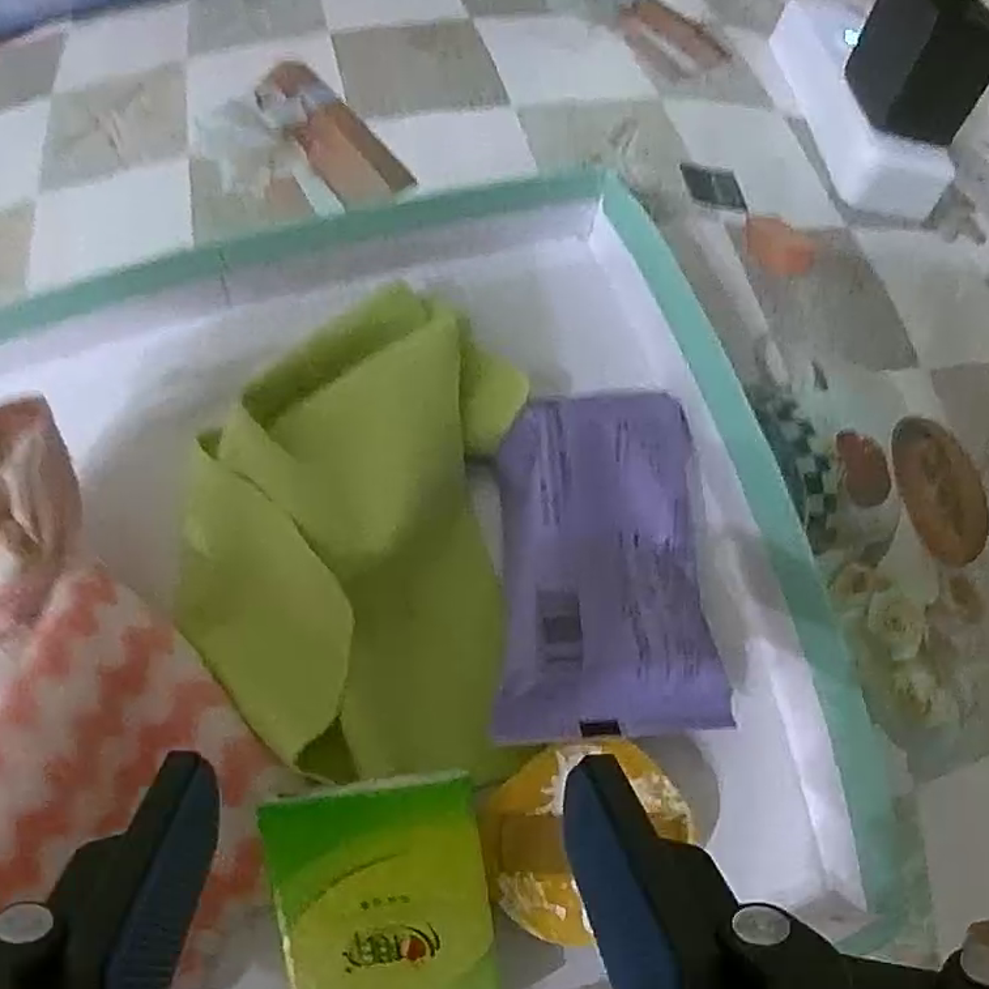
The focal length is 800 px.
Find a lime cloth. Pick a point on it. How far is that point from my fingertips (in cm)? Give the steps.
Where the fingertips would meet: at (388, 778), depth ≈ 12.9 cm
Lime cloth: at (342, 606), depth ≈ 18.3 cm
Forward = object depth - fingertip depth = 18.3 - 12.9 = 5.4 cm
Right of the fingertips ≈ -1.0 cm
Down from the fingertips ≈ -2.5 cm
Straight-line distance = sqrt(forward^2 + right^2 + down^2) = sqrt(5.4^2 + (-1.0)^2 + (-2.5)^2) = 6.0 cm
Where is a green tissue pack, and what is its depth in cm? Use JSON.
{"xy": [371, 866], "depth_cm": 16.3}
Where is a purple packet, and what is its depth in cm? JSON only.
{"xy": [612, 648], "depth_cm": 18.1}
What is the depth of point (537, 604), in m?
0.185
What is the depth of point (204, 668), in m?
0.184
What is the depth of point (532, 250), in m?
0.245
